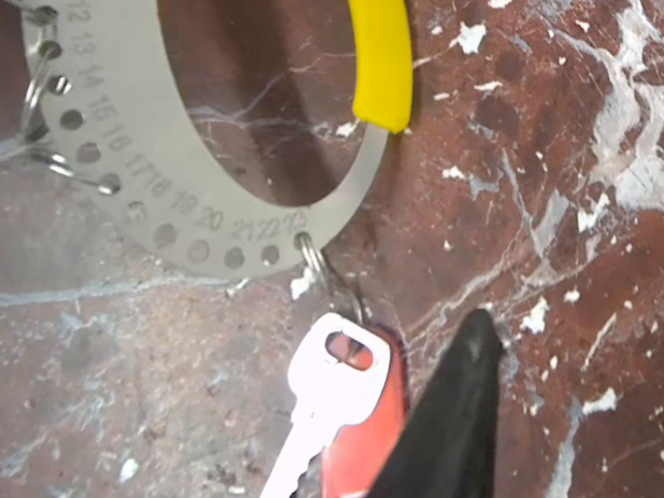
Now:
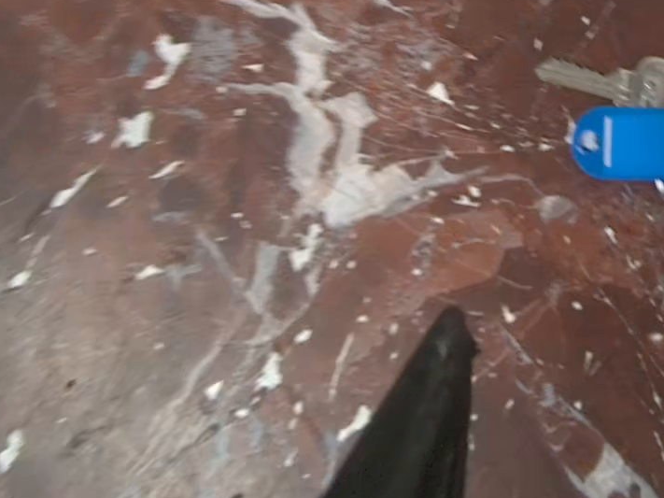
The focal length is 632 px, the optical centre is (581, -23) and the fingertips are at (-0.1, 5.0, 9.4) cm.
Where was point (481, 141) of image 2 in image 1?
out of view
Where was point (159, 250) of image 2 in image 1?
[466, 157]
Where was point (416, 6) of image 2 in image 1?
out of view
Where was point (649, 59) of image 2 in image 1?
out of view
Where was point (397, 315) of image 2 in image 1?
[660, 316]
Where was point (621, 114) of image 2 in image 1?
out of view
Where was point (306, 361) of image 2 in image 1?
[570, 321]
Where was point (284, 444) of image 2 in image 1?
[533, 391]
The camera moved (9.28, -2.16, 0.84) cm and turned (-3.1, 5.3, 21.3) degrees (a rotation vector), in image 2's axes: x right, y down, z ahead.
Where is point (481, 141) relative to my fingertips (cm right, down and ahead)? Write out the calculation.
Same point in image 1: out of view, so can't triangulate
Depth ≈ 20.7 cm
Right of the camera ≈ -3.2 cm
Down from the camera ≈ 5.0 cm
Offset = (right, down, depth) - fingertips = (-3.2, 5.0, 20.7) - (-0.1, 5.0, 9.4) = (-3.1, 0.0, 11.3) cm
Is that point where the fingertips would close? no
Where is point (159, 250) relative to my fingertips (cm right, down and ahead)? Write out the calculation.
Same point in image 1: (466, 157)
Lens distortion: small
Without the rotation = (466, 157) rotated by (3.1, -5.3, -21.3) degrees = (476, 164)
Parallax in x = 476 - 159 = 317 px
Pixels from centre = 476 - 581 = -105 px
Depth = (focal length × move right - pixels from centre × move ahead) / parallax = (632 × 9.28 - (-105) × 0.84) / 317 = (5864.96 - (-88.2)) / 317 = 5953.16 / 317 = 18.8 cm
Right of the camera ≈ -12.6 cm
Down from the camera ≈ 7.6 cm
Offset = (right, down, depth) - fingertips = (-12.6, 7.6, 18.8) - (-0.1, 5.0, 9.4) = (-12.5, 2.6, 9.4) cm
Is that point where the fingertips would close? no
